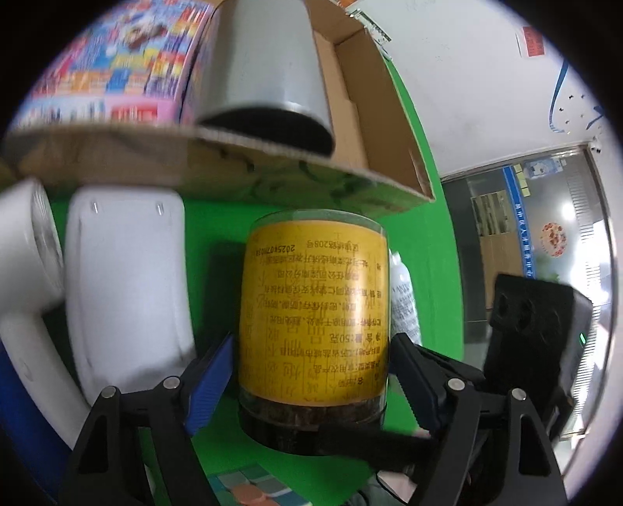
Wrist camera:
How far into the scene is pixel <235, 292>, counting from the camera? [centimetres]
Somewhere near 15.2 cm.
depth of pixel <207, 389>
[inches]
3.0 in, roughly.
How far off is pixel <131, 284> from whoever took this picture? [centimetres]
Estimated at 8.9 cm.
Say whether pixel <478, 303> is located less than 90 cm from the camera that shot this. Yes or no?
no
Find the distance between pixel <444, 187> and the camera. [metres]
I'd say 2.223 m.
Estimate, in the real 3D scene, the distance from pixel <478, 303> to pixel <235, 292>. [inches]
About 100.2 in apart.
